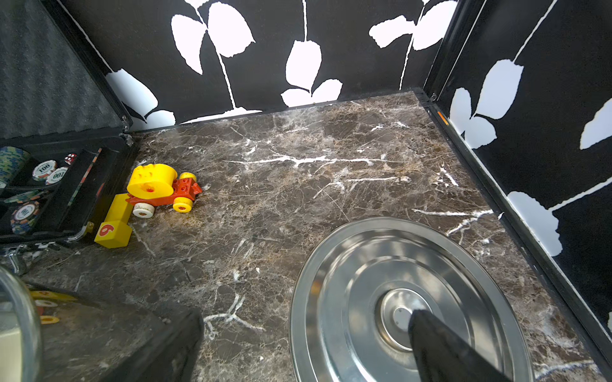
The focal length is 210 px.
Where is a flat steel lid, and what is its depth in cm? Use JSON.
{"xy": [363, 265], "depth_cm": 28.4}
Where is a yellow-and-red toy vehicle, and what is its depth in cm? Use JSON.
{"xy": [156, 189], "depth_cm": 32.5}
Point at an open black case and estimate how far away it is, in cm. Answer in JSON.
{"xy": [49, 99], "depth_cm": 37.5}
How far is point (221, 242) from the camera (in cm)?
32.6
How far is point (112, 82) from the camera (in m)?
0.420
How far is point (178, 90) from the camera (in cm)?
45.3
